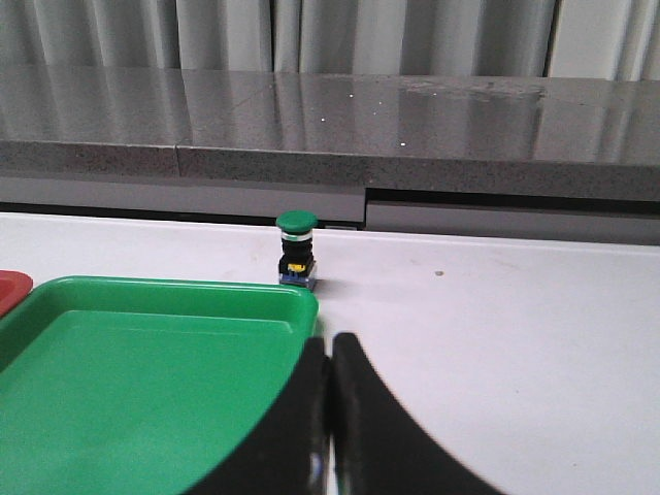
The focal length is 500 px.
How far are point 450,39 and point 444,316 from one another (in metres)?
0.85

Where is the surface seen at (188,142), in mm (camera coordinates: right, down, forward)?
(-176, -113, 611)

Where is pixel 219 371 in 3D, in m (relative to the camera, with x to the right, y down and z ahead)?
(-0.087, 0.102, 0.384)

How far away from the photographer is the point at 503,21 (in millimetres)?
1078

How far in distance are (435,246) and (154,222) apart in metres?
0.35

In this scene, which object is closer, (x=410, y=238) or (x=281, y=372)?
(x=281, y=372)

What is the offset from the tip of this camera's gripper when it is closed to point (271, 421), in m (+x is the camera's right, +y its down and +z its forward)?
(-0.010, -0.003, -0.038)

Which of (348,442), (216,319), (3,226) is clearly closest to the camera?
(348,442)

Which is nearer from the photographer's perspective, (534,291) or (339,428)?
(339,428)

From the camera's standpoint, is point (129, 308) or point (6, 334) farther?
point (129, 308)

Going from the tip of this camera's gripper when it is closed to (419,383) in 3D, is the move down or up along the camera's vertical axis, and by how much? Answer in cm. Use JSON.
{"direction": "down", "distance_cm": 7.6}

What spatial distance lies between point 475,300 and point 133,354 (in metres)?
0.30

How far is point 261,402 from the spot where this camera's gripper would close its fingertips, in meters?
0.26

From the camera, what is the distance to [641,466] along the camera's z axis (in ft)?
1.00

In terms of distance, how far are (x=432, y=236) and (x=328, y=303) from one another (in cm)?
18.2

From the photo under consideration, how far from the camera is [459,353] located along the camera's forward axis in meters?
0.40

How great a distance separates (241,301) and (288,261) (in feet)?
0.18

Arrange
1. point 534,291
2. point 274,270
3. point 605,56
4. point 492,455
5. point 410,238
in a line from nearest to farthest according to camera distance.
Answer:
point 492,455 < point 534,291 < point 274,270 < point 410,238 < point 605,56

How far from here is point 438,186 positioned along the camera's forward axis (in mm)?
566

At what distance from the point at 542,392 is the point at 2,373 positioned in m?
0.40

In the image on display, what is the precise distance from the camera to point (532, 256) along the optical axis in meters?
0.55

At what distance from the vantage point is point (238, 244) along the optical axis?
0.58 metres

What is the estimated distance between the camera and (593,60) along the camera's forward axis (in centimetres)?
104.1

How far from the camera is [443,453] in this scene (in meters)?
0.07

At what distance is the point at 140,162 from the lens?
1.998 feet

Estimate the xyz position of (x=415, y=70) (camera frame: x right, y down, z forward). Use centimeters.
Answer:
(18.3, -37.4, 114.1)

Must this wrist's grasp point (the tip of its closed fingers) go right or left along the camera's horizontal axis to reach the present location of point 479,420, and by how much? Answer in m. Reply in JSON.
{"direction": "right", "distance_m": 0.096}
